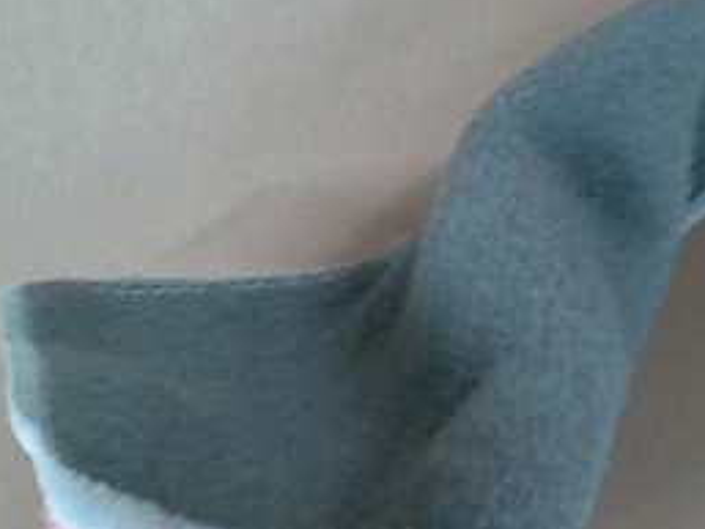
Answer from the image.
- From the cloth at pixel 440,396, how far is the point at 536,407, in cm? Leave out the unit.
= 1.8
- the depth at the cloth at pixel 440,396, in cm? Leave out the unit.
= 16.0
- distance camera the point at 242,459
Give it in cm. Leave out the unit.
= 15.8
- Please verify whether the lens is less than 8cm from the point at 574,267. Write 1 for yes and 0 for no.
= 0
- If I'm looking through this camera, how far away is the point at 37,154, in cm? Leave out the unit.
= 28.4
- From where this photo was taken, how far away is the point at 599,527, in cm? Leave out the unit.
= 28.6
